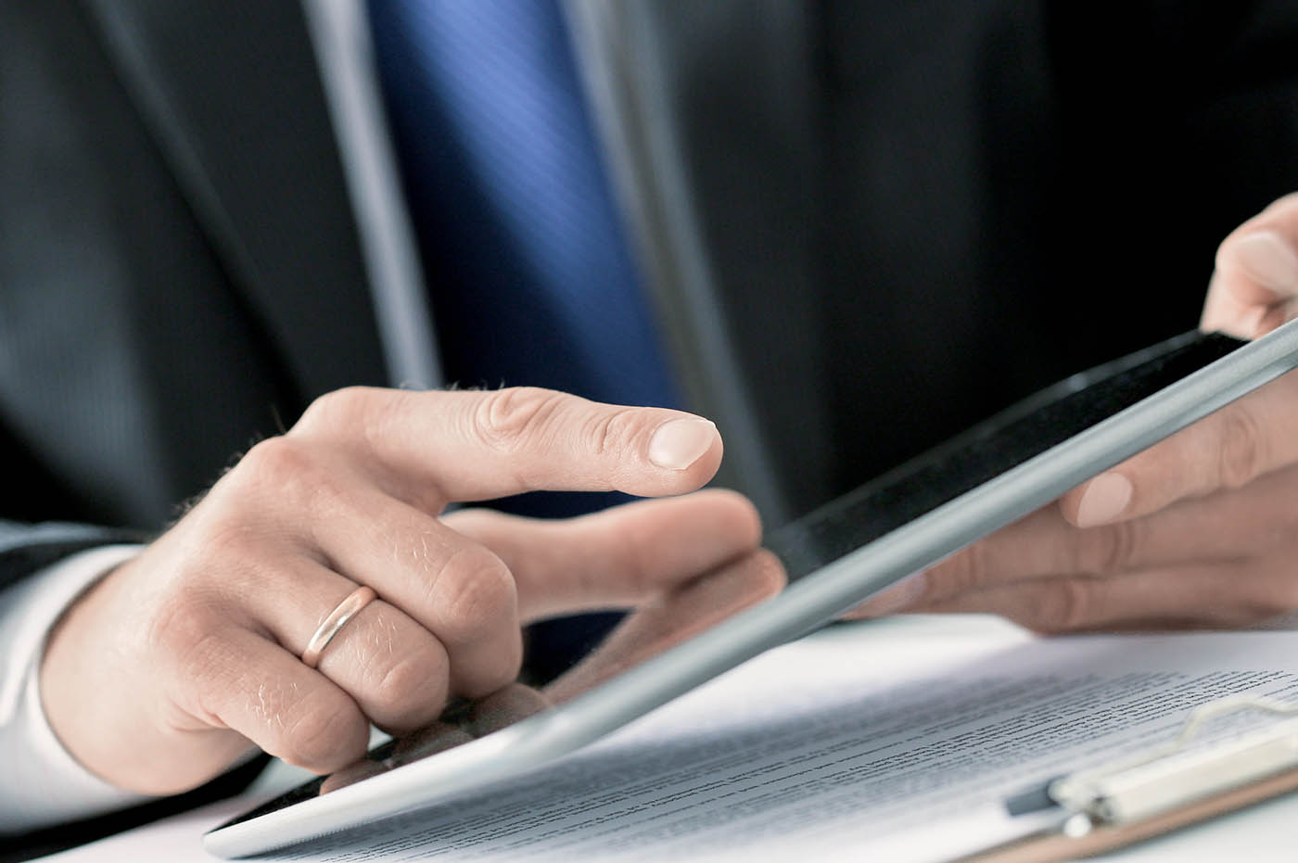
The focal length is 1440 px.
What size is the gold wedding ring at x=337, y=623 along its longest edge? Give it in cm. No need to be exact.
About 2cm, I think.
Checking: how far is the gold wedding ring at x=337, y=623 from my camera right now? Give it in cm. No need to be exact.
I'd say 30cm.
